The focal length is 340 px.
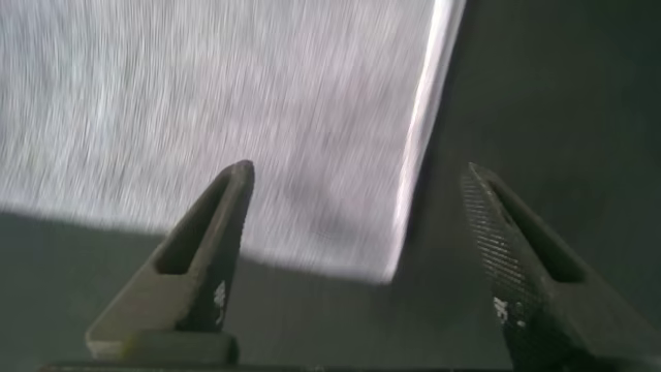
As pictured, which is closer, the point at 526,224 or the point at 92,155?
the point at 526,224

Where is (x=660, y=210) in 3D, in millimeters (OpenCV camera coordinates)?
(168, 10, 168)

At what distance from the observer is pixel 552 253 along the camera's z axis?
0.087 metres

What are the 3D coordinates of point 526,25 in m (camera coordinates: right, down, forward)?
(0.094, -0.078, 0.158)

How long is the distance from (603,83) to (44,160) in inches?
11.82

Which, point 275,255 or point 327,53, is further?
point 275,255

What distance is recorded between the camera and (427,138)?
171 millimetres

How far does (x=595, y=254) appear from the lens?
0.175 meters

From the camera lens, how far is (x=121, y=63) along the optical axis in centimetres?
17.5

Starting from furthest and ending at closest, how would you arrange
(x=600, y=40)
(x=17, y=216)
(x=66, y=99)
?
(x=17, y=216)
(x=66, y=99)
(x=600, y=40)

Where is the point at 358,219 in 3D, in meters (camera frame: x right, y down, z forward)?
(0.017, 0.016, 0.184)

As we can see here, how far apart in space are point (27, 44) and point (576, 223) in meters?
0.306

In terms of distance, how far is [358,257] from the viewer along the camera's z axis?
189mm

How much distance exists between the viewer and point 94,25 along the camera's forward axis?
173 millimetres

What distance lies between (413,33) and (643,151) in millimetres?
127

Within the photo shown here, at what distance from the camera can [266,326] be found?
206 mm

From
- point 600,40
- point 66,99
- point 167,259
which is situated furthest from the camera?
point 66,99

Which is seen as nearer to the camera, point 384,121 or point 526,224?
point 526,224

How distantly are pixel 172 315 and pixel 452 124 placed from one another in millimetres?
151

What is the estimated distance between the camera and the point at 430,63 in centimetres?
16.5

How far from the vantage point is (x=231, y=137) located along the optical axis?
17.9 centimetres

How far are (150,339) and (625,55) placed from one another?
217mm
